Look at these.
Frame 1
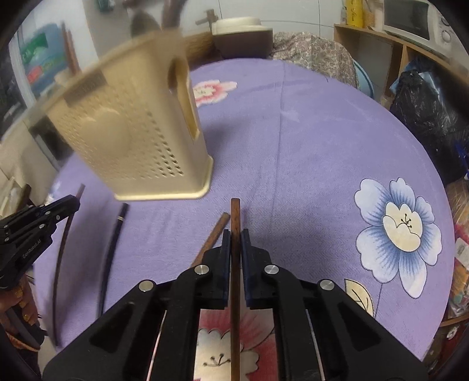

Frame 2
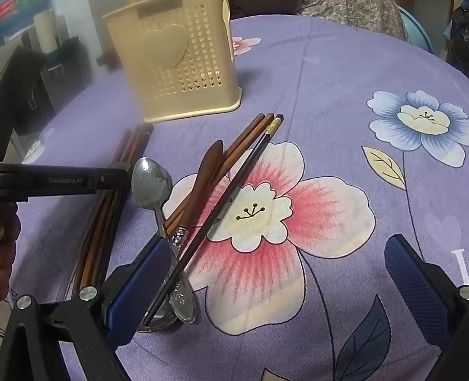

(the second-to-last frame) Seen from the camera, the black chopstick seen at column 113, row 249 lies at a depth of 15.8 cm.
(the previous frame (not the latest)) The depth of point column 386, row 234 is 12.6 cm.
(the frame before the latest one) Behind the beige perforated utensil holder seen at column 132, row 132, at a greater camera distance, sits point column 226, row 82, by 25.6 cm.
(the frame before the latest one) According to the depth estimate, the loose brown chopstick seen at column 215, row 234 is 15.3 cm from the camera.
